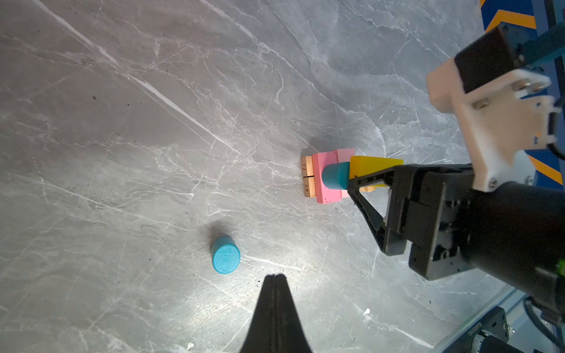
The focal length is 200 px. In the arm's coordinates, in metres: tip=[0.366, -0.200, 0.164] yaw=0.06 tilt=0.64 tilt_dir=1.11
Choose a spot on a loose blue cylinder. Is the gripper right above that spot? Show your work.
Loose blue cylinder: pixel (225, 255)
Where the gripper would land: (229, 229)
Offset right in the picture ≈ -0.007 m
Offset up in the picture ≈ -0.020 m
Picture right, in the arm's axes = (cos(yaw), sin(yaw)) = (cos(0.06), sin(0.06)) = (0.998, 0.060)
Picture up, in the arm's axes = (-sin(yaw), cos(yaw)) = (-0.060, 0.998)
Move = offset right * picture right + offset up * picture up = -0.007 * (0.998, 0.060) + (-0.020) * (-0.060, 0.998) = (-0.006, -0.020) m
New position = tip + move = (0.366, -0.200) + (-0.006, -0.020) = (0.360, -0.220) m
Distance to move = sqrt((-0.006)^2 + (-0.020)^2) = 0.021 m
Lined up (within 0.02 m)? 0.021 >= 0.02, so no
